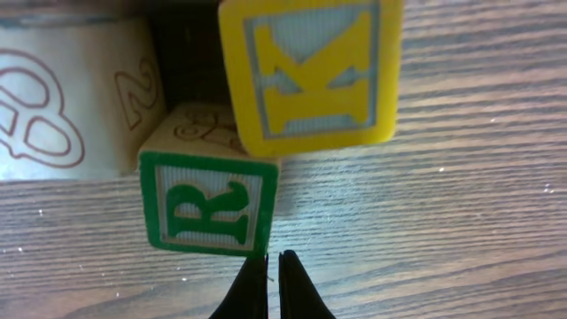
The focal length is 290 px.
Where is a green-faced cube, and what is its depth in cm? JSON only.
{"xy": [209, 186], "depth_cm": 6.3}
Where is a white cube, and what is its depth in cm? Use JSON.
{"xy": [83, 105], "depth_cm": 5.3}
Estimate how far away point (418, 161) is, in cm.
9.7
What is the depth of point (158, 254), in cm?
11.6
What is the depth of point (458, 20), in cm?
7.5
